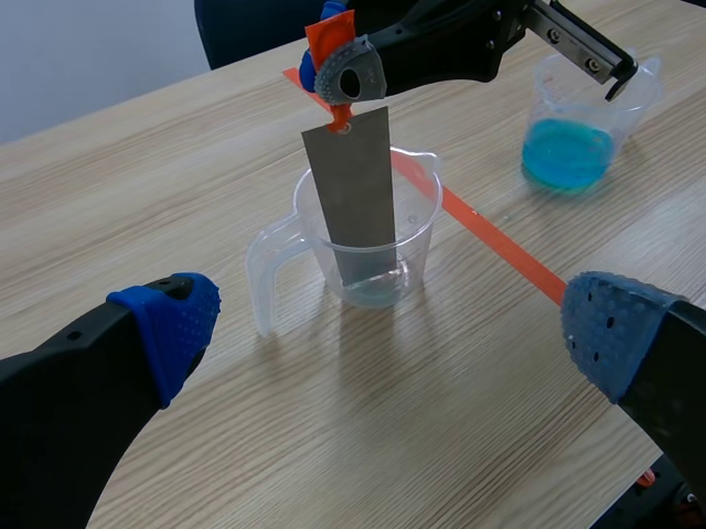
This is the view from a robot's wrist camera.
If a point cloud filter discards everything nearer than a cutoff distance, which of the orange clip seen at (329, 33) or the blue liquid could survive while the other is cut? The blue liquid.
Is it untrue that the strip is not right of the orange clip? Yes.
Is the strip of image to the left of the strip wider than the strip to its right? Yes.
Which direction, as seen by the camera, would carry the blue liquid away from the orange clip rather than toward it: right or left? Right.
